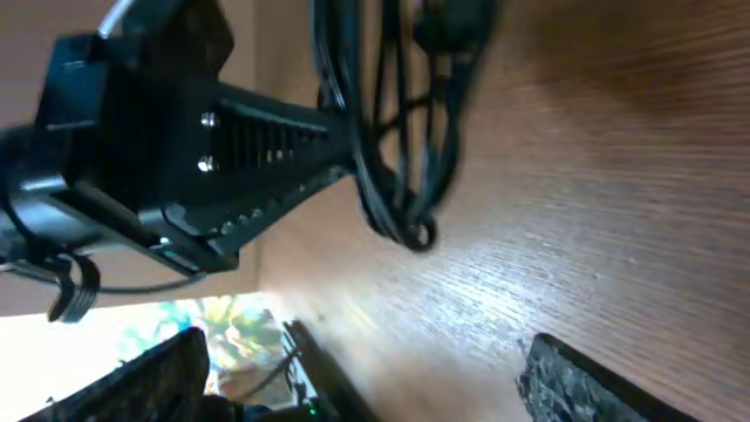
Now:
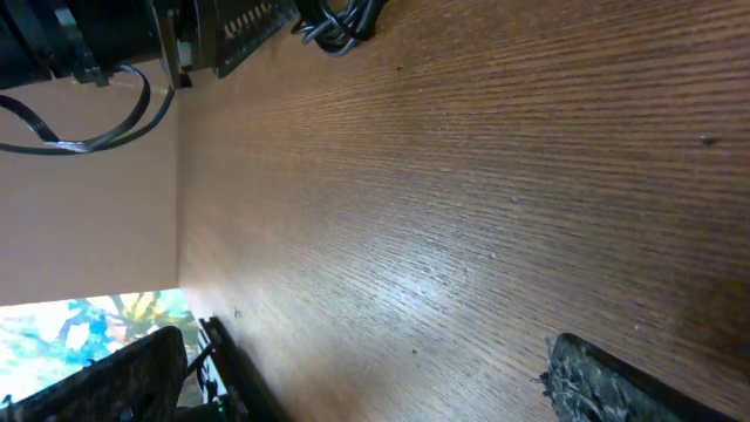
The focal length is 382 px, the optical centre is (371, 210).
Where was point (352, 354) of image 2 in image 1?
[453, 362]
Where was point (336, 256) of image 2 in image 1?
[433, 261]
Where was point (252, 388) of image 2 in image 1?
[340, 391]
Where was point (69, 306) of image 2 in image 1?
[160, 308]
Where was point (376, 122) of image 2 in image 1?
[477, 125]
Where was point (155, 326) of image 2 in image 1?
[232, 327]
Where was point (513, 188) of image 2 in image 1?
[654, 187]
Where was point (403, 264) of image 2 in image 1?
[513, 270]
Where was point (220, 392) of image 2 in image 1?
[310, 394]
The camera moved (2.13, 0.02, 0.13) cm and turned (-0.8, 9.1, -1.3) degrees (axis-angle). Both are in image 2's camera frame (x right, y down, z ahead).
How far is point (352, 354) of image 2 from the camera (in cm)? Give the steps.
Match in image 1: (453, 362)
Lens distortion: small
With the camera's turn undone = (453, 362) rotated by (0.8, -9.1, 1.3) degrees = (388, 354)
Parallax in x = 388 − 352 = 36 px
Pixels from centre = 388 − 371 = 17 px
Depth = (focal length × move right − pixels from centre × move ahead) / parallax = (382 × 2.13 − 17 × 0.13) / 36 = (813.66 − 2.21) / 36 = 811.45 / 36 = 22.5 cm
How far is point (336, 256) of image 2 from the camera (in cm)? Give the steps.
Match in image 1: (433, 261)
Lens distortion: small
With the camera's turn undone = (433, 261) rotated by (0.8, -9.1, 1.3) degrees = (371, 256)
Parallax in x = 371 − 336 = 35 px
Pixels from centre = 371 − 371 = 0 px
Depth = (focal length × move right − pixels from centre × move ahead) / parallax = (382 × 2.13 − 0 × 0.13) / 35 = (813.66 − 0) / 35 = 813.66 / 35 = 23.2 cm
